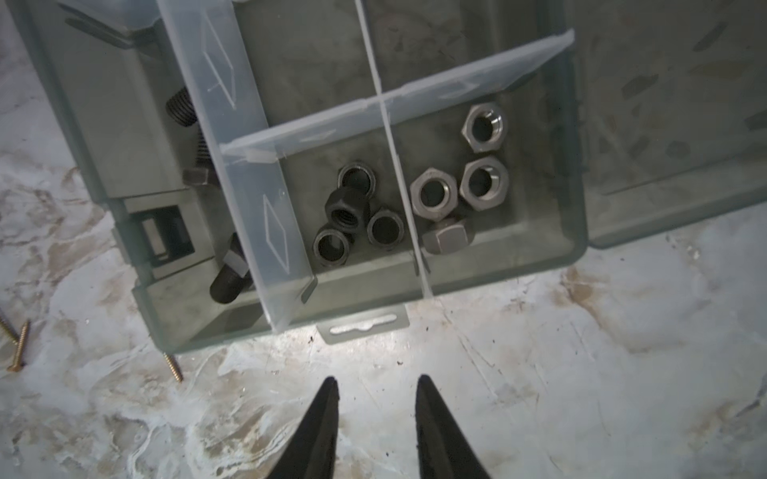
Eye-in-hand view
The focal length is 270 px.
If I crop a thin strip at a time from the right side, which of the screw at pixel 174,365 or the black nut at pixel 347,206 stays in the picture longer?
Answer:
The screw
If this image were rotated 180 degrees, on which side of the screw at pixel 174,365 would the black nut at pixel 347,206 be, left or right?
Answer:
Left
